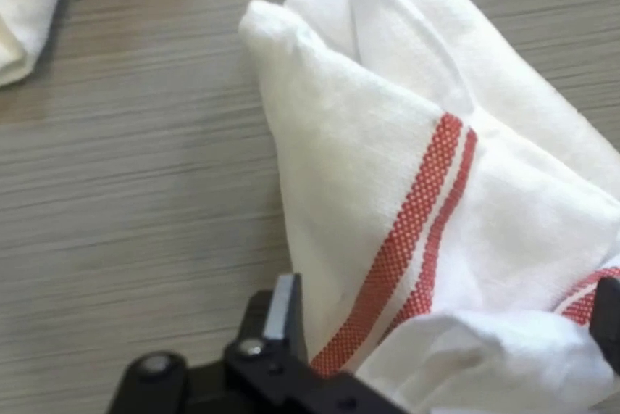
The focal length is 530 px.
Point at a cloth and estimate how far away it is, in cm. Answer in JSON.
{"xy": [462, 193], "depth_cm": 16.2}
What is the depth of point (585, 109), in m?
0.199
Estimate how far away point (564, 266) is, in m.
0.167
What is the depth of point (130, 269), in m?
0.212
